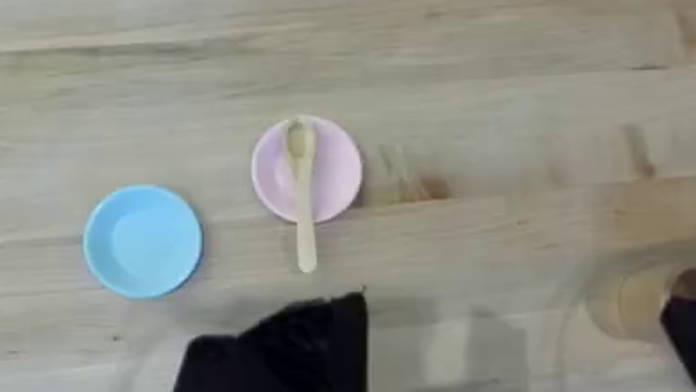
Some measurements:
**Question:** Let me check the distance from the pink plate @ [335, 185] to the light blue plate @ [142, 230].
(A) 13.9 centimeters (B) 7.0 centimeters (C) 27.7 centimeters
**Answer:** A

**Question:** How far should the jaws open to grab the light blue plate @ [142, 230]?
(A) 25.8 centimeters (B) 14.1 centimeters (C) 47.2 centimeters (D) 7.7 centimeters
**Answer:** D

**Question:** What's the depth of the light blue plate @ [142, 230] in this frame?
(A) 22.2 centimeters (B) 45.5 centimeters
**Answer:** B

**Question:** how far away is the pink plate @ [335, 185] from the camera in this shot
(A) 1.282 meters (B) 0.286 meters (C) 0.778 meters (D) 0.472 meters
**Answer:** D

